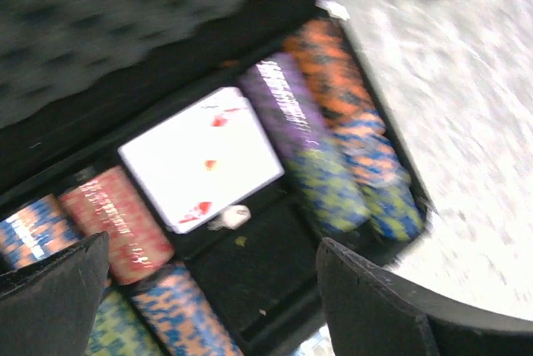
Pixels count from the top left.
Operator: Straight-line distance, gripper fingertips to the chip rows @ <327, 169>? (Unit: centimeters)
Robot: about 13.8 centimeters
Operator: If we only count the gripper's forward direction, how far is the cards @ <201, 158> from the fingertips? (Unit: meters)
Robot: about 0.098 meters
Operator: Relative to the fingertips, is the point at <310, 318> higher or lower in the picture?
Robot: lower
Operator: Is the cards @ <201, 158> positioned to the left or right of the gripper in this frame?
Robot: left
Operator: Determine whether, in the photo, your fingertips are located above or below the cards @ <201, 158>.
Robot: below
